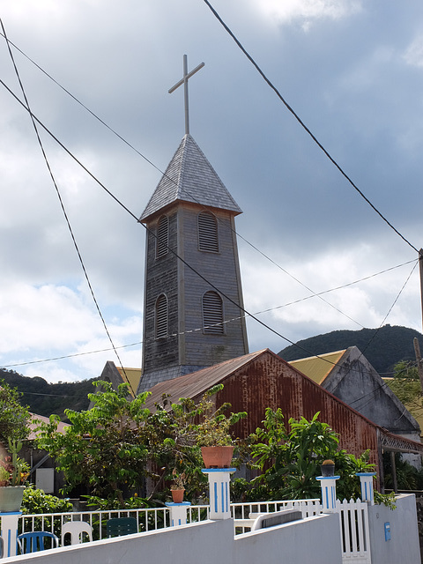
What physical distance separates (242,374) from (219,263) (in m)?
12.4

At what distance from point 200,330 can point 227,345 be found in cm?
170

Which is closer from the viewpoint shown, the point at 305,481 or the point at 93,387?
the point at 305,481

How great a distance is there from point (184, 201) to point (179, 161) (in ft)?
12.5

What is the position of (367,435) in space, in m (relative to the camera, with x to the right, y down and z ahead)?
(5.08, 5.00, 20.06)

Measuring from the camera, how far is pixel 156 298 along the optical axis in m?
30.5

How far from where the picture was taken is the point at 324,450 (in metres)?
13.9

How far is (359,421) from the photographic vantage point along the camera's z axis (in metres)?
20.0

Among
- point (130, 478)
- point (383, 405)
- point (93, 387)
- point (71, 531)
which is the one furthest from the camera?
point (93, 387)

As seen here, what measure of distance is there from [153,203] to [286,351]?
120 ft

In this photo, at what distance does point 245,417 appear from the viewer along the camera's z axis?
17.4 meters

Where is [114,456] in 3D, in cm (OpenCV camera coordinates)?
(-211, 377, 1339)

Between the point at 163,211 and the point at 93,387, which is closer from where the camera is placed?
the point at 163,211

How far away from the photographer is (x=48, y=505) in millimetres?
11898

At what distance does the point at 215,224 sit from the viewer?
3125cm

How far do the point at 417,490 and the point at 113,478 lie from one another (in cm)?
1591

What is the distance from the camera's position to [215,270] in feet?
98.7

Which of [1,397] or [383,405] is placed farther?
[383,405]

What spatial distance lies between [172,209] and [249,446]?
17421 millimetres

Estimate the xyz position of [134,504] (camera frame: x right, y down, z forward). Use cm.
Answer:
(-160, 461, 1279)

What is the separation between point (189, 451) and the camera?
1393 centimetres

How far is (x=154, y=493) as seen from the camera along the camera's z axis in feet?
45.5

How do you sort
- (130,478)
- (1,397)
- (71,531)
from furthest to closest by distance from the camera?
(1,397) → (130,478) → (71,531)
